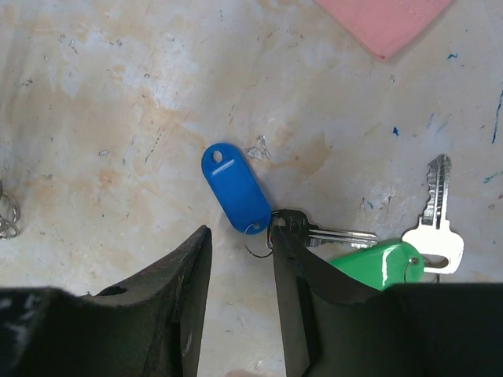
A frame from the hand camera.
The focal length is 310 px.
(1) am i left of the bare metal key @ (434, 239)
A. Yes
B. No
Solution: A
